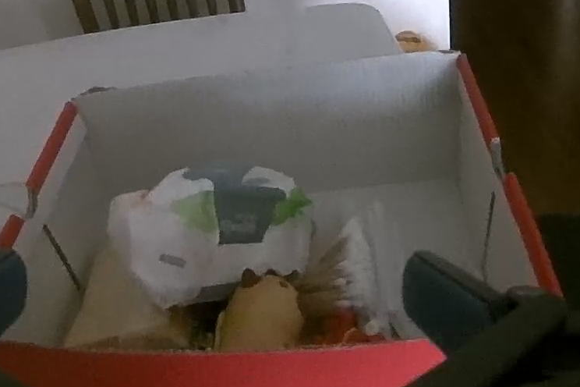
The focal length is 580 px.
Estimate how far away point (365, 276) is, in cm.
30.2
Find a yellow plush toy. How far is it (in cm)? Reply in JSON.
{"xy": [266, 310], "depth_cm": 29.4}
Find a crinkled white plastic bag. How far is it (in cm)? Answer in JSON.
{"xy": [215, 228], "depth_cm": 30.0}
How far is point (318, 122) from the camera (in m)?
0.401
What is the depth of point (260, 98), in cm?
39.7
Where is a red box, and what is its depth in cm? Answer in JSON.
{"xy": [231, 376], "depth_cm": 21.2}
